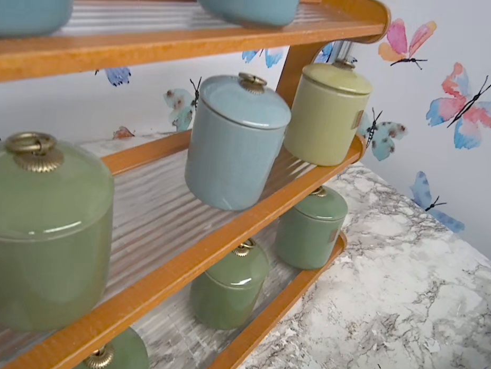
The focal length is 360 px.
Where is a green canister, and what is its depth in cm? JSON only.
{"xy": [31, 193], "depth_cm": 16.3}
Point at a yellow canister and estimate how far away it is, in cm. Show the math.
Location: (331, 100)
Edges: (294, 98), (359, 123)
Span in the image = √((359 - 294)² + (123 - 98)²) = 70 px
Actual span ≈ 7.5 cm
Depth = focal length × actual span / span in the image = 360 × 7.5 / 70 = 38.6 cm
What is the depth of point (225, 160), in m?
0.291
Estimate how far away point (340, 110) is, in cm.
37.6
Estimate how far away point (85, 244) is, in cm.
17.8
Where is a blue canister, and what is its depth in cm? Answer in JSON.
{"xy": [243, 116], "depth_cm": 27.2}
